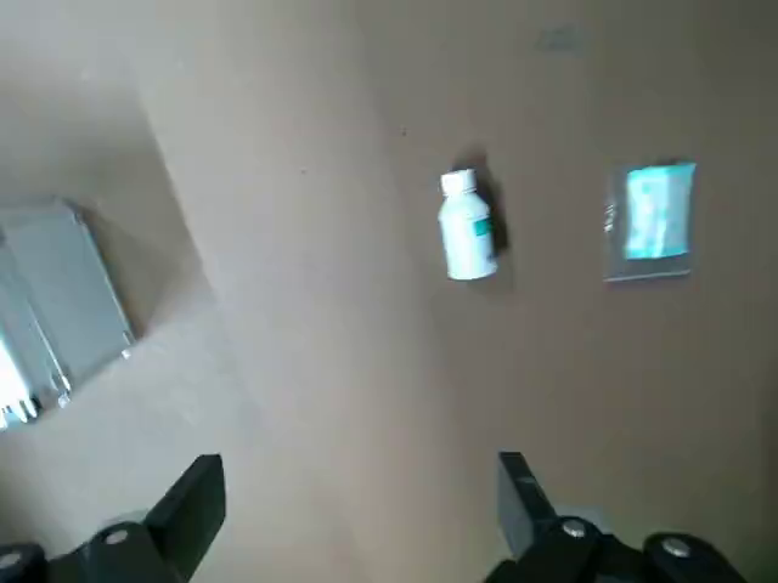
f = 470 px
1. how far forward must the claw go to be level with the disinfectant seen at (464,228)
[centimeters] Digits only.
29.5
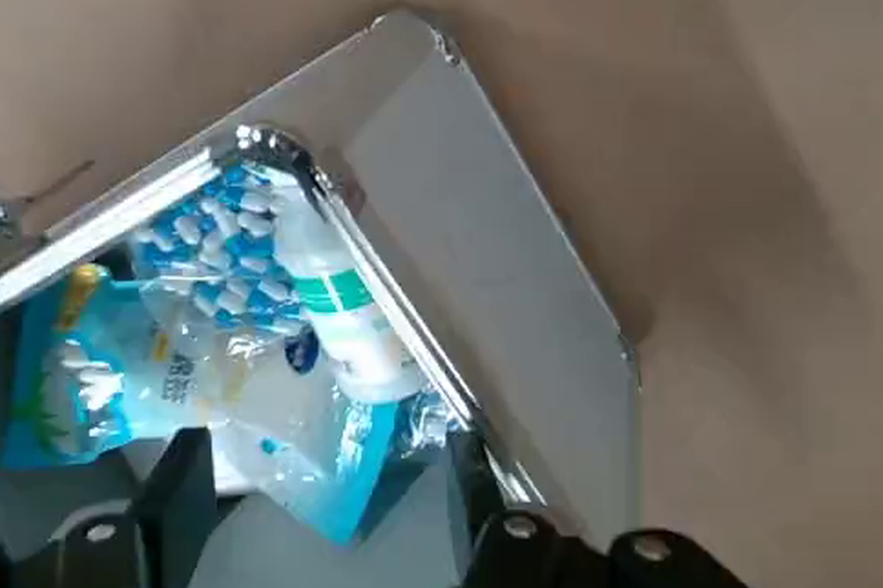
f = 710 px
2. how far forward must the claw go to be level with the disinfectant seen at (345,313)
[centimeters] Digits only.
7.4
